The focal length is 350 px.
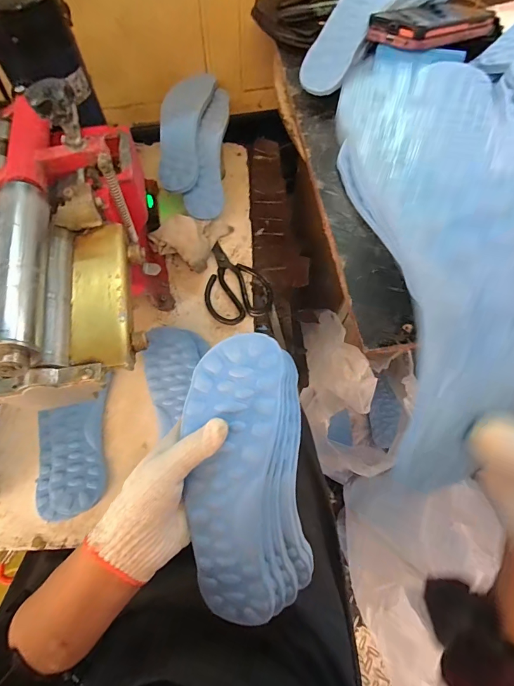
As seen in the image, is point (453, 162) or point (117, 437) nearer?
point (453, 162)

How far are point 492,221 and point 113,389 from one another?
463 millimetres

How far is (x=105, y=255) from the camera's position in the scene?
13.66 inches

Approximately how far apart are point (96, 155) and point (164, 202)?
310 mm

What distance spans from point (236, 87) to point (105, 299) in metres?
0.527

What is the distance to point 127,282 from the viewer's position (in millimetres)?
343

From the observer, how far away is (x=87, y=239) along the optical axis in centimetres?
35.5

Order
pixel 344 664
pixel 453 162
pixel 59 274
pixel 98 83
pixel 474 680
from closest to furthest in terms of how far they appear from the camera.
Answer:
pixel 453 162 → pixel 474 680 → pixel 59 274 → pixel 344 664 → pixel 98 83

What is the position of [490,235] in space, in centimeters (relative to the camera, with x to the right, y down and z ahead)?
(10.5, -4.8, 15.9)

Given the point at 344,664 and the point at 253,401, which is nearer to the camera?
the point at 253,401

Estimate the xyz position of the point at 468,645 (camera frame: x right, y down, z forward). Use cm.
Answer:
(16.0, 22.8, 26.8)

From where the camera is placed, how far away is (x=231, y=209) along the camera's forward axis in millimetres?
626

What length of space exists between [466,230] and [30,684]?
1.306 ft

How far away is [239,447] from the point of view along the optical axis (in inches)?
11.22

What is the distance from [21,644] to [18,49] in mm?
552

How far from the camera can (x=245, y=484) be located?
0.912 ft

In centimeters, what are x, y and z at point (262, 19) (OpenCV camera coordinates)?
(0.8, -45.2, 49.5)

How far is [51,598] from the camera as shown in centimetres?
25.5

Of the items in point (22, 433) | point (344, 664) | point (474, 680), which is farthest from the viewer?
point (22, 433)

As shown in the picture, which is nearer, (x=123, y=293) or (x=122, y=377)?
(x=123, y=293)

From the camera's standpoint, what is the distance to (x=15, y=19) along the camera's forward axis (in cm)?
36.2

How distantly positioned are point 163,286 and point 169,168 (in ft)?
0.580

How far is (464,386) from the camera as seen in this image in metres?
0.171
